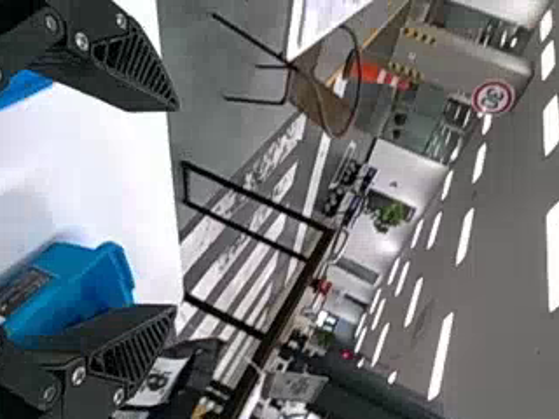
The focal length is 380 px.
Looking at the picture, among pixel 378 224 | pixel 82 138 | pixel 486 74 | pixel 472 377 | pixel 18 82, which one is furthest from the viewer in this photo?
pixel 378 224

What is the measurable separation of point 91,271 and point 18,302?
124mm

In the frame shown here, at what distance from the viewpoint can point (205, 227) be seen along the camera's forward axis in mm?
2906

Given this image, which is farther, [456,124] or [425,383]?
[456,124]

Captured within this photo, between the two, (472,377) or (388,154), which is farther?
(388,154)

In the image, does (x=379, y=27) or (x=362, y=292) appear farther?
(x=362, y=292)

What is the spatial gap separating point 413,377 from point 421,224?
500.0cm

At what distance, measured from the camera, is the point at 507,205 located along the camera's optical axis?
5.064m

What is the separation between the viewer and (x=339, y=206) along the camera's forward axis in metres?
8.645

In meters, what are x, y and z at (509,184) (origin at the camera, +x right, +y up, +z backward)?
(3.427, 0.380, -5.343)

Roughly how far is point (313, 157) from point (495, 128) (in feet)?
16.329

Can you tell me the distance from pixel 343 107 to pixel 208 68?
790 mm

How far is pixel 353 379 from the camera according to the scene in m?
1.803

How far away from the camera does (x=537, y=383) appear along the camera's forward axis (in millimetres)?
2726

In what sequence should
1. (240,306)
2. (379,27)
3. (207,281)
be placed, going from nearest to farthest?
(207,281) → (240,306) → (379,27)

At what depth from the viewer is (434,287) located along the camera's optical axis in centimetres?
669.8

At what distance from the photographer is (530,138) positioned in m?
5.292

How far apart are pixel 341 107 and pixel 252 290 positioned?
139.67 inches

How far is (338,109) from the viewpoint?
7.251 feet

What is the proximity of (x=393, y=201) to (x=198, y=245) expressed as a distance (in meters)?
7.919

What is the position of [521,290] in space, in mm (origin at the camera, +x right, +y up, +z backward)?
(2452, -826, -3618)

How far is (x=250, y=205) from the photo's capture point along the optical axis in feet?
12.035

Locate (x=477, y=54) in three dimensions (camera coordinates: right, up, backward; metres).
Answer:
(3.820, 2.989, -6.931)
